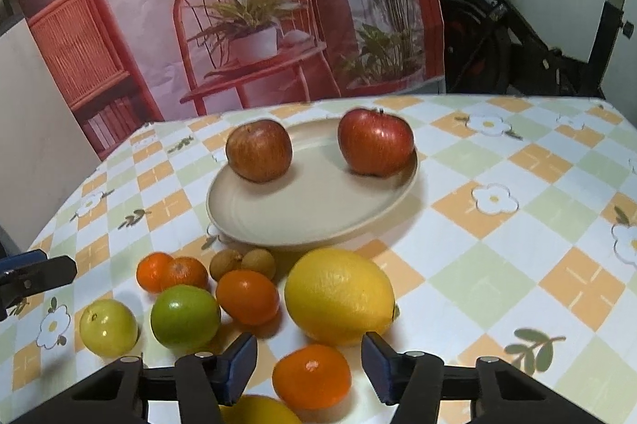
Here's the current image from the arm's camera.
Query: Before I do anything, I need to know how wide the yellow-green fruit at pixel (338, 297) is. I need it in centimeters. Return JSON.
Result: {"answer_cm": 6.0}
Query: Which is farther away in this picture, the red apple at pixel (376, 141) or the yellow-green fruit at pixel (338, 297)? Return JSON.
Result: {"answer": "red apple"}
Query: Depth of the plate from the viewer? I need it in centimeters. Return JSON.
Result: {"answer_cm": 29.6}
